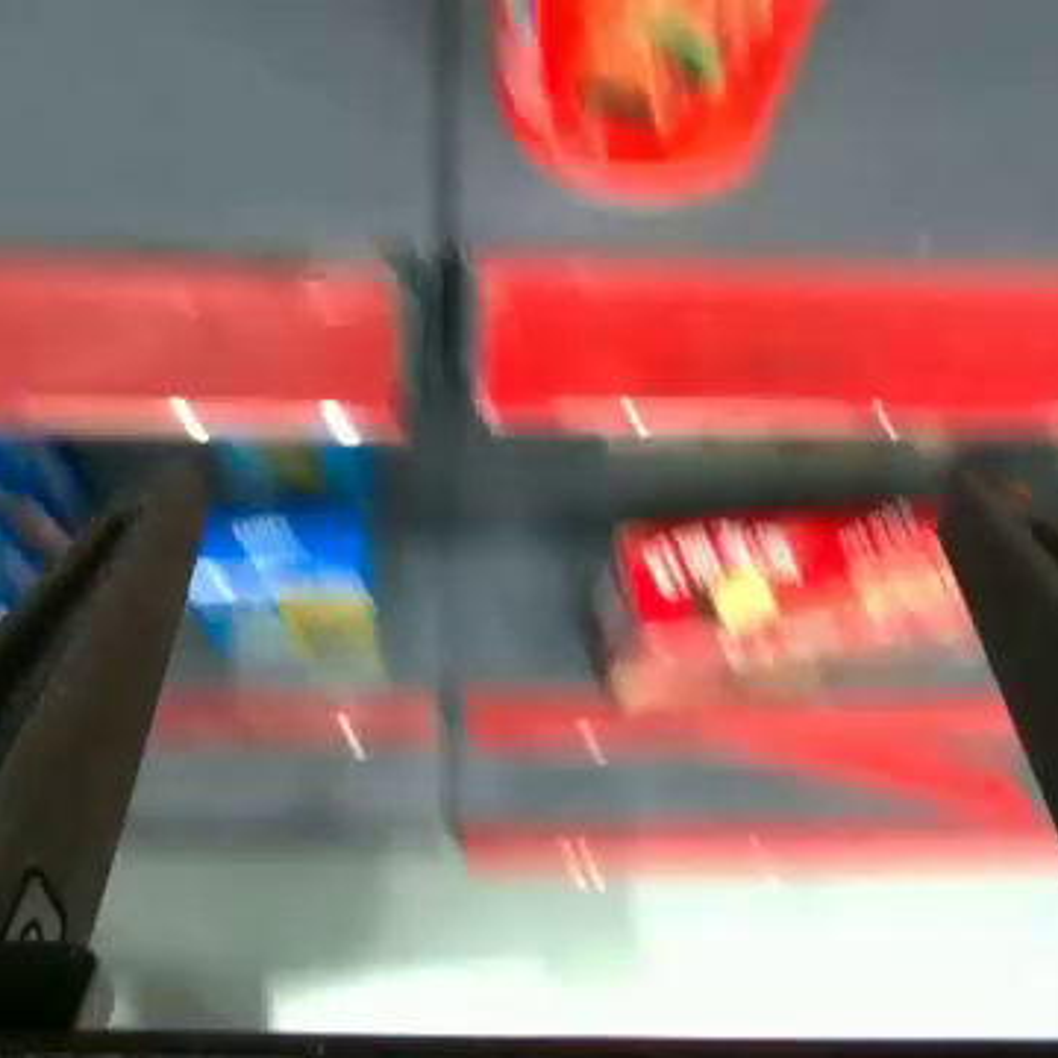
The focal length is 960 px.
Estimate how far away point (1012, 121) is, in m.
0.234
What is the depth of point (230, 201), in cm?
22.7
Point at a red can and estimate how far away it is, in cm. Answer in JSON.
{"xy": [648, 72], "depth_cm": 19.1}
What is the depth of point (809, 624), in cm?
49.3
